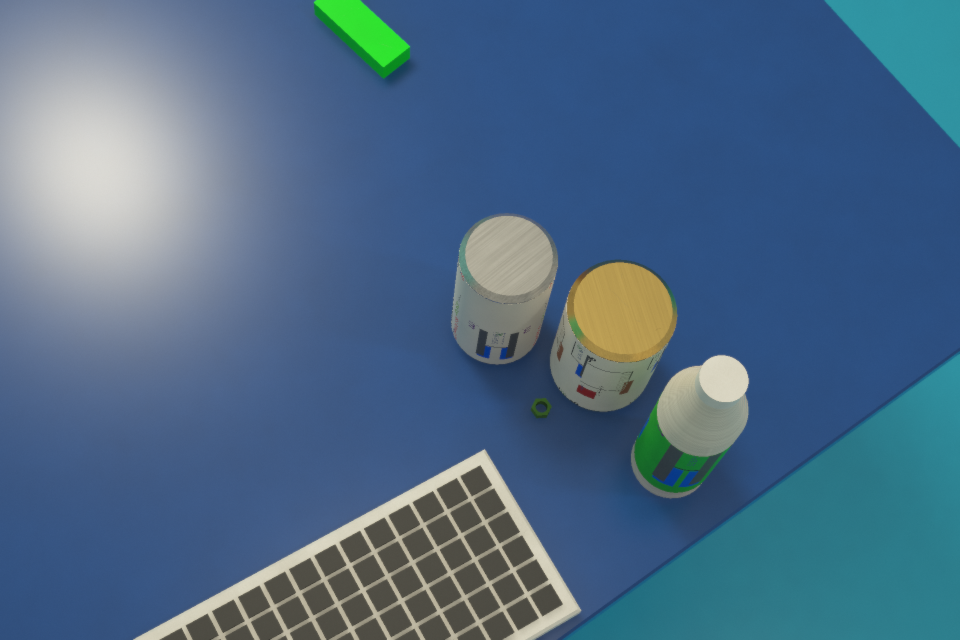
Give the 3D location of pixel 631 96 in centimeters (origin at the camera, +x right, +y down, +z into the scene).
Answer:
(12.1, -17.9, 110.6)

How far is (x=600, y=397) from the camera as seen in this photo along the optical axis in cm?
97.1

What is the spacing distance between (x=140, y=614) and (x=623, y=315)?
1.247 ft

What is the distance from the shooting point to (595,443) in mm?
993

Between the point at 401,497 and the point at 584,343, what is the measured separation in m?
0.170

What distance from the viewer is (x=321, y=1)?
1.102 m

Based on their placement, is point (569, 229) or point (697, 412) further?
point (569, 229)

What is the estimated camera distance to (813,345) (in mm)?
1033

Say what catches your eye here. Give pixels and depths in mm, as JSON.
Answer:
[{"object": "bottle", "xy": [691, 427], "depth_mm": 862}, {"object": "can", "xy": [502, 287], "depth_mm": 902}]

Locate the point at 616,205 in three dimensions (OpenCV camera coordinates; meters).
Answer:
(0.105, -0.088, 1.068)

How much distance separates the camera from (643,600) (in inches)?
65.54

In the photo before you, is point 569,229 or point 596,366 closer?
point 596,366

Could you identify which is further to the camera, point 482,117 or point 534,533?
point 482,117

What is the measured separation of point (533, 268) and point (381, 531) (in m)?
0.208

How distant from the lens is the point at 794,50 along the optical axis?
1133 millimetres

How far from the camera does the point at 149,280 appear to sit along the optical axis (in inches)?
40.14

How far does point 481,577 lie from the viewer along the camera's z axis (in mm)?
934

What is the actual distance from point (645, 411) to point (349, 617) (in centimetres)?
26.0
